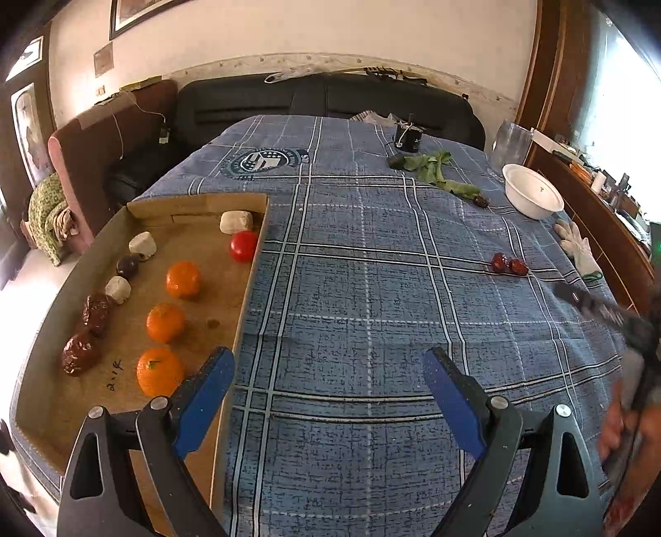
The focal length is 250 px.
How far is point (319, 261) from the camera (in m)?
0.252
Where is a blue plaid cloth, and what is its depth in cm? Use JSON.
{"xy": [372, 273], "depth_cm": 24.7}
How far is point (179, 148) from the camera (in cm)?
120.3
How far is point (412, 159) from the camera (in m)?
0.419
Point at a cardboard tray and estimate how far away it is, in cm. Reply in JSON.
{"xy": [193, 224], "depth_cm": 26.7}
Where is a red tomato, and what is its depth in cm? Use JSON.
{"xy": [244, 241], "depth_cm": 22.3}
